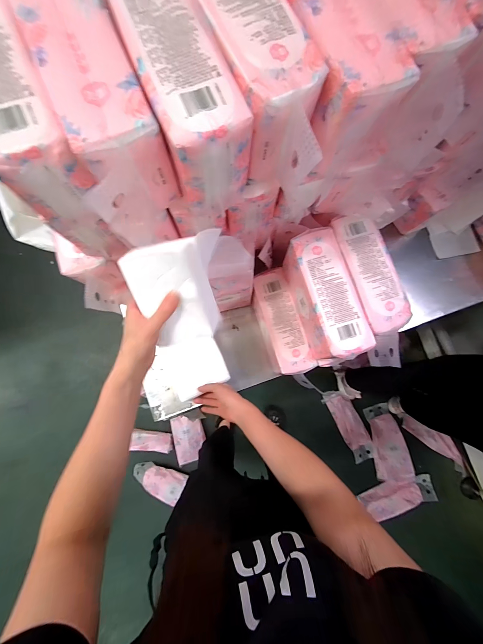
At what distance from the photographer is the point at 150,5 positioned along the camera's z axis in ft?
0.90

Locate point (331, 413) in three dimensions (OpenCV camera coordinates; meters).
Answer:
(0.448, 0.455, 1.334)

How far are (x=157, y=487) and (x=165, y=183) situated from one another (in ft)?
4.29

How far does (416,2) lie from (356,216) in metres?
0.27

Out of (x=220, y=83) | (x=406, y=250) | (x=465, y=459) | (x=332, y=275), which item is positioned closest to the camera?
(x=220, y=83)

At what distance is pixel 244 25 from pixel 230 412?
571 mm

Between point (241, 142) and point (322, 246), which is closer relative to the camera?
point (241, 142)

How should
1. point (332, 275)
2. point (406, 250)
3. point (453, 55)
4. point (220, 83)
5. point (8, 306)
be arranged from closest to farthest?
point (220, 83) → point (453, 55) → point (332, 275) → point (406, 250) → point (8, 306)

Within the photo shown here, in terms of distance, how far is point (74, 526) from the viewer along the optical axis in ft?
0.99

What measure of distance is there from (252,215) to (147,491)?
1301 millimetres

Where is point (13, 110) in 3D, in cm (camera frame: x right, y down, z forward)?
(-21.9, -20.3, 25.9)

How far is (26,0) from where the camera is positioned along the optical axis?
0.888ft

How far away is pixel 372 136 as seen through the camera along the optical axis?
1.206 ft

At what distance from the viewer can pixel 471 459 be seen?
122.1cm

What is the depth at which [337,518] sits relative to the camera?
1.092ft

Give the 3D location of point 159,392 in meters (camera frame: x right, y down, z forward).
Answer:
(-0.214, 0.186, 0.707)

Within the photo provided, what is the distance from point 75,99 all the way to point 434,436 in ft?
5.35

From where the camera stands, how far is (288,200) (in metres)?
0.43

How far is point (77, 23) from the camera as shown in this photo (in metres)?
0.27

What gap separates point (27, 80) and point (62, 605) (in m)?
0.52

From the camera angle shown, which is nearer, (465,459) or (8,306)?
(465,459)

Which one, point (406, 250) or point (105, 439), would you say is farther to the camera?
point (406, 250)

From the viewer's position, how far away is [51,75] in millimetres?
264
